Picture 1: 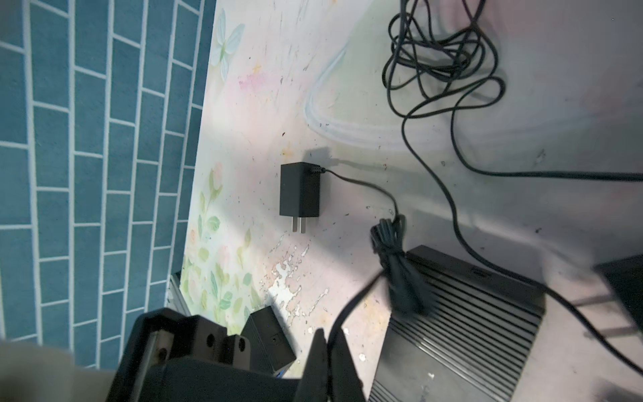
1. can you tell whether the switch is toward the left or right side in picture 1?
Right
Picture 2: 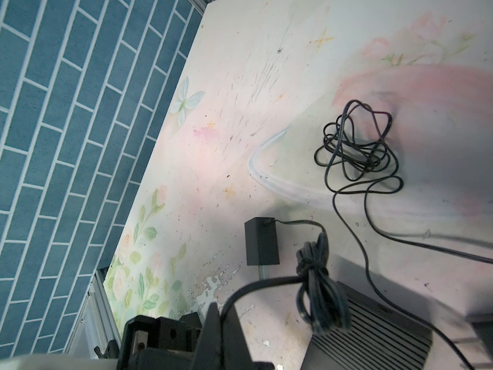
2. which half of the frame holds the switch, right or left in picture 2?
Right
